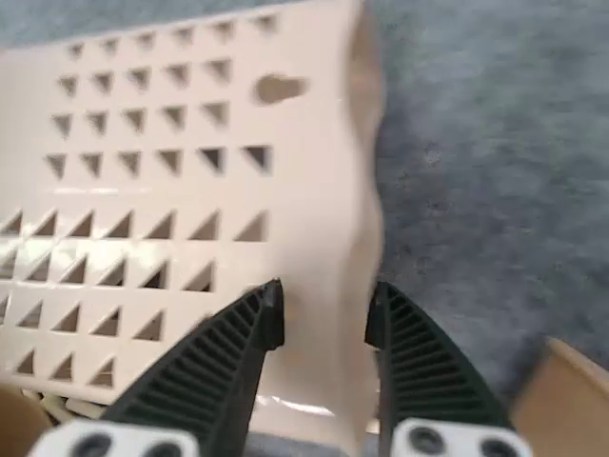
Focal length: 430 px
the surface at (510, 338) depth estimate	17.6 cm
camera-to-surface at (108, 51) distance	19.0 cm
the surface at (592, 231) ↔ the surface at (510, 338) distance	5.6 cm
distance camera to the surface at (383, 298)	12.3 cm
the surface at (552, 64) compared to the surface at (219, 141), nearer	the surface at (219, 141)
the surface at (302, 137) ↔ the surface at (108, 51) distance	10.3 cm
the surface at (302, 137) camera depth	15.6 cm
